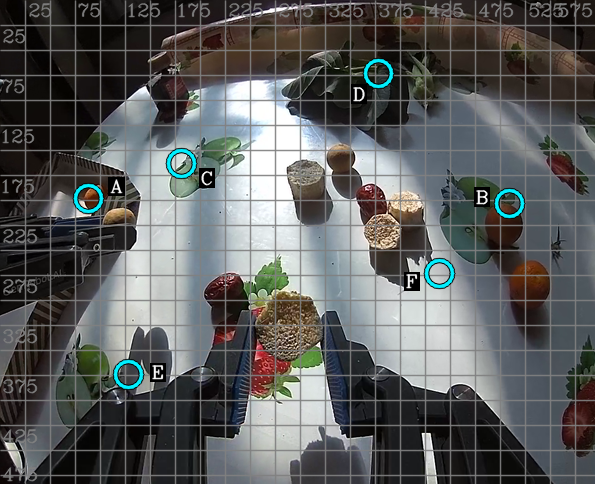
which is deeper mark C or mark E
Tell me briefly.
Mark C, I'd say.
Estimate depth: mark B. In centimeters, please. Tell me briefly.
Its depth is about 19.8 cm.
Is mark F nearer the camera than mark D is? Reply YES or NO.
YES.
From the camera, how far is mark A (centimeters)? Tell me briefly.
25.5 cm from the camera.
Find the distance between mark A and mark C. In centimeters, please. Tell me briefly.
Around 11.8 cm, point to point.
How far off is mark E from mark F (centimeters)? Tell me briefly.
About 24.1 cm apart.
